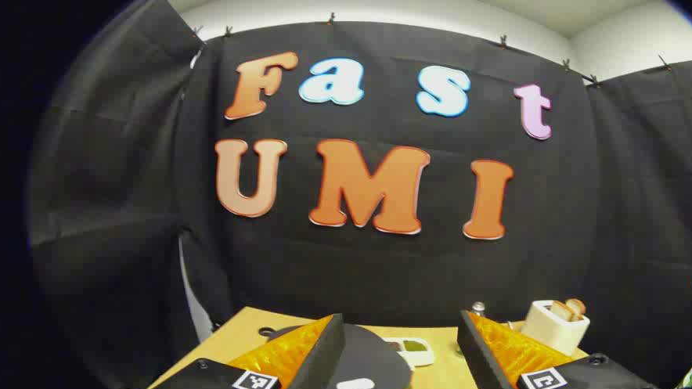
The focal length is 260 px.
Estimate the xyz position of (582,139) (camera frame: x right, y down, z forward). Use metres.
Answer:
(1.003, -0.308, 0.699)

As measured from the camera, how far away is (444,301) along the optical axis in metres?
0.76

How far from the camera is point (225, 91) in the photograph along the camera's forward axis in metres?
0.89

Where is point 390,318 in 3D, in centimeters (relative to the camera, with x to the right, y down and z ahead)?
(13.9, 50.0, 77.6)

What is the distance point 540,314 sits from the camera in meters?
0.48

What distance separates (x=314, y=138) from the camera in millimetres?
827

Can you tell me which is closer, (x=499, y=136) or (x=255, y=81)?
(x=499, y=136)

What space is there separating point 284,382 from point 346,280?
30.51 inches

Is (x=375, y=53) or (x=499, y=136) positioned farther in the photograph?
(x=375, y=53)

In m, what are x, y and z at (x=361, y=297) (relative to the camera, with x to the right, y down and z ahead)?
(0.040, 0.398, 0.794)

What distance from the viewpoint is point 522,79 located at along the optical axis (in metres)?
0.76

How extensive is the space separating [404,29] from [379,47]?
170mm

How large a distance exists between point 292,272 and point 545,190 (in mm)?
1006

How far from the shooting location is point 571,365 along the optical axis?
0.04 meters

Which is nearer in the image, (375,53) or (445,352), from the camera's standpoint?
(445,352)

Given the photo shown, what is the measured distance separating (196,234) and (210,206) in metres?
0.16

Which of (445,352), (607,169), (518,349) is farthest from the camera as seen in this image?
(607,169)

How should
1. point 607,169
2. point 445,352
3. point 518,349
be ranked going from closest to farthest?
1. point 518,349
2. point 445,352
3. point 607,169

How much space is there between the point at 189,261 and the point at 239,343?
55.2 centimetres

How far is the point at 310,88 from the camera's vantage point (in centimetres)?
84.2

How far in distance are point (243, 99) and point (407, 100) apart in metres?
0.63

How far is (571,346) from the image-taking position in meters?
0.33

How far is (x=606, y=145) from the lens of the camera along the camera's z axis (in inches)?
24.78
